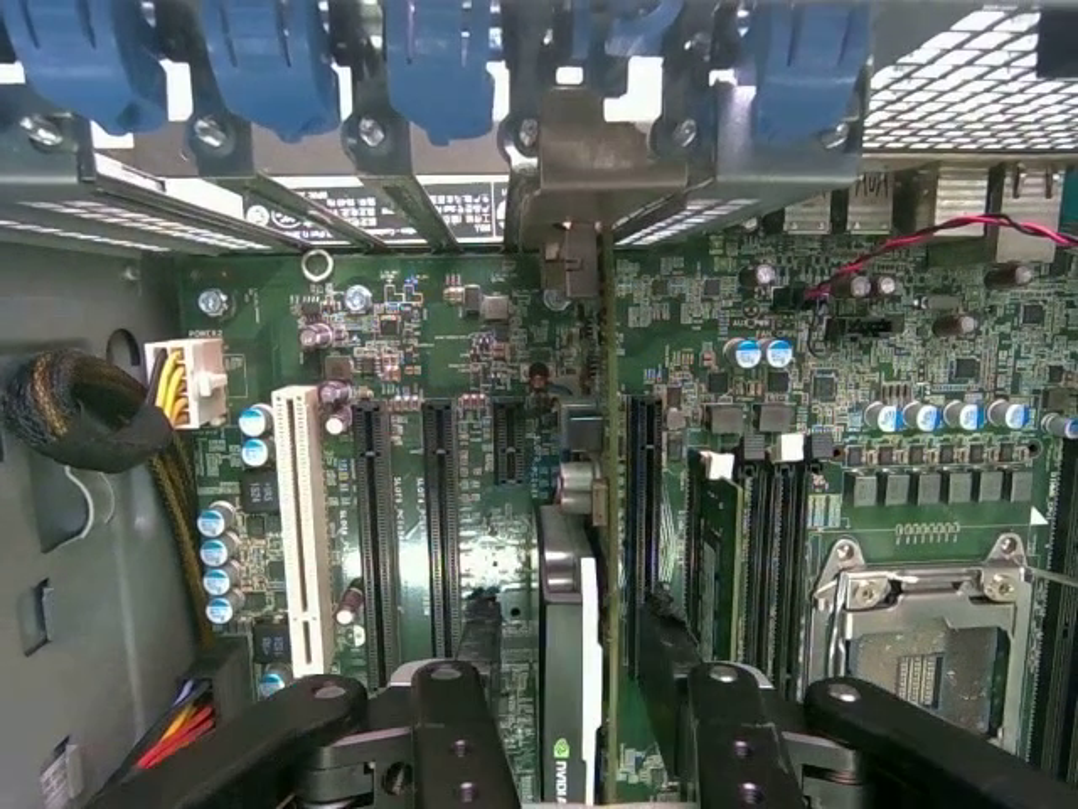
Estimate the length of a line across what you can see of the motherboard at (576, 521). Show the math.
Physical size: about 27.0 cm
Opposite edges: (208, 541), (1059, 496)
Apparent size = sqrt((1059 - 208)^2 + (541 - 496)^2) = 852 px
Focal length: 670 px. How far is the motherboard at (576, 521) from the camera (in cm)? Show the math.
Distance = focal length * physical size / apparent size = 670 * 27.0 / 852 = 21.2 cm
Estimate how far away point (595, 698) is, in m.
0.136
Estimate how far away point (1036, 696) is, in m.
0.225
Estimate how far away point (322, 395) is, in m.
0.187
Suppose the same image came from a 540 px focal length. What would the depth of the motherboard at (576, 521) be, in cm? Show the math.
Distance = focal length * physical size / apparent size = 540 * 27.0 / 852 = 17.1 cm
